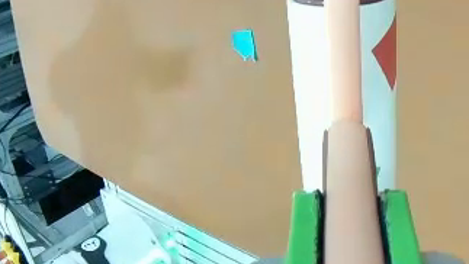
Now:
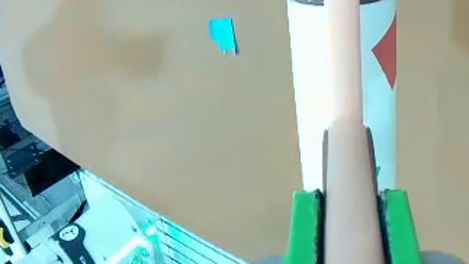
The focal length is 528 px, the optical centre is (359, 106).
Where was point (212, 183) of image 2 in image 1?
[232, 185]
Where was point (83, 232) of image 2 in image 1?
[104, 244]
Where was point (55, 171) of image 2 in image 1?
[69, 202]
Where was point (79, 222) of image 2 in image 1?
[100, 235]
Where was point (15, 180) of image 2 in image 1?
[30, 208]
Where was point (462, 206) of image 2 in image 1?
[457, 188]
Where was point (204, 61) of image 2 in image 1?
[226, 70]
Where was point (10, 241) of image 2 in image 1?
out of view
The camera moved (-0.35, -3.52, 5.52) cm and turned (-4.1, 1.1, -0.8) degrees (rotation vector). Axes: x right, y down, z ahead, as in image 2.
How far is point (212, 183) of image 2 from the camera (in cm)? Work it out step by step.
Same point in image 1: (232, 185)
Lens distortion: too large to triangulate
Depth ~ 53.4 cm
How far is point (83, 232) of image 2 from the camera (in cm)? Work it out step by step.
Same point in image 1: (104, 244)
Lens distortion: too large to triangulate
Depth ~ 79.8 cm
